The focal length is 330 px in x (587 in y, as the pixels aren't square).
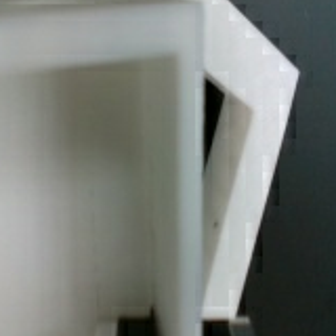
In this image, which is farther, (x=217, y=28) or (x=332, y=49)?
(x=332, y=49)

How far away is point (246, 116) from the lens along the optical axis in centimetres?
17.4

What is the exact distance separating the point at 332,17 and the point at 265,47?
70 millimetres

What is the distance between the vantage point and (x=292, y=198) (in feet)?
0.726

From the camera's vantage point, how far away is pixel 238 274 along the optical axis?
0.593ft

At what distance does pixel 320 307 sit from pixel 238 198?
0.108 meters

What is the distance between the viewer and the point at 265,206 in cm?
21.5

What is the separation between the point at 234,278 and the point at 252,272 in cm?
4.4

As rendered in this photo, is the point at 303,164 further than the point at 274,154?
Yes

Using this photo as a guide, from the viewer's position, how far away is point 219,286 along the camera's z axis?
0.586ft

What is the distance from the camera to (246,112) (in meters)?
0.174

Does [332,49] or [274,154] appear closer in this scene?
[274,154]

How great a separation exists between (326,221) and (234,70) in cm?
11.1

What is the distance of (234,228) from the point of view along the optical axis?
17.7 cm

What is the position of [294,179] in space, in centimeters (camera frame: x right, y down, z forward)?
(8.2, 0.4, 22.0)

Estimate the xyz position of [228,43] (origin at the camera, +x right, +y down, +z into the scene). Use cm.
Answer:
(2.9, -3.4, 16.2)

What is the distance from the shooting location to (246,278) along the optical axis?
219 millimetres
